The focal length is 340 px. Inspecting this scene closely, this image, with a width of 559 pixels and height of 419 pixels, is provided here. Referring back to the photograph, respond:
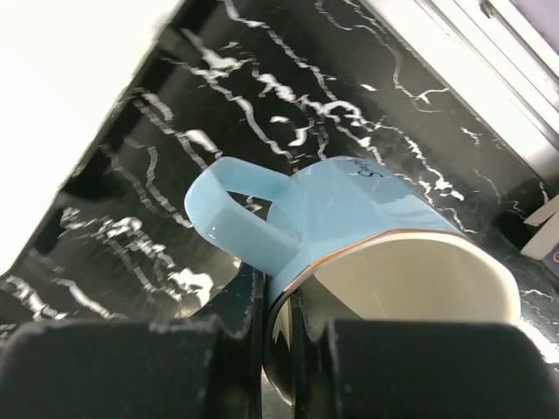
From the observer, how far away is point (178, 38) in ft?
0.799

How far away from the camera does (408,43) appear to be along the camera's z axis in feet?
0.785

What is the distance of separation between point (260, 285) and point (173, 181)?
205 mm

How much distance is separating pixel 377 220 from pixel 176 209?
0.224 metres

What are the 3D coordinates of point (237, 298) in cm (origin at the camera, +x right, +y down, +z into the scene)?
(-1.2, 2.3, 9.1)

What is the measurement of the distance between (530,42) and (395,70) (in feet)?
0.301

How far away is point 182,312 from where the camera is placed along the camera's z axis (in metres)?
0.325

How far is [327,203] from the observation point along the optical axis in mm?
123

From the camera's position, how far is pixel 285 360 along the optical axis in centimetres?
10.9

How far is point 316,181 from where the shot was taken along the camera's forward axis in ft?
0.478

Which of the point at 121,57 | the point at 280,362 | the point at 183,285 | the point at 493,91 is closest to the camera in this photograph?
the point at 280,362

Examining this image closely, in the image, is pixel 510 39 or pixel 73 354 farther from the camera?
pixel 510 39

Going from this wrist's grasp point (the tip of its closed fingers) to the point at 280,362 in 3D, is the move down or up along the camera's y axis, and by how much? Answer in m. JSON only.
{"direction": "down", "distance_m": 0.028}

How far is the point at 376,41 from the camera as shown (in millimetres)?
240

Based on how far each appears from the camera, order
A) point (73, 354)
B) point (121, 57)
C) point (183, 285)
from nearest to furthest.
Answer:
point (73, 354)
point (121, 57)
point (183, 285)

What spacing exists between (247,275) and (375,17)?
0.701 ft

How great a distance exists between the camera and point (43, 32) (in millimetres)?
198

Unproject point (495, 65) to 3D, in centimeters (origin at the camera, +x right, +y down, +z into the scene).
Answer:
(15.0, -10.5, 23.9)

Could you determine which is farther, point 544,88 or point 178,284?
point 178,284

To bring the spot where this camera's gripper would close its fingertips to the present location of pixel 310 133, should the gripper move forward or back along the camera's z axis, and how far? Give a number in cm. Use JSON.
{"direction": "forward", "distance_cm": 11.4}

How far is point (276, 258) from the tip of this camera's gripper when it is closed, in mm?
43

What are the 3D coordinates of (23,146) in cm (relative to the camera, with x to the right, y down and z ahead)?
(-18.0, -4.6, 23.4)

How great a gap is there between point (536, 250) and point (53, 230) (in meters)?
0.395

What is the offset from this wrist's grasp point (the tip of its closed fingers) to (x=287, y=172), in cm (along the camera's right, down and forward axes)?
(0.6, -5.2, 12.5)

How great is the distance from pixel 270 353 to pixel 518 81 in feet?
0.848

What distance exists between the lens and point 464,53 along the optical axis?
9.38 inches
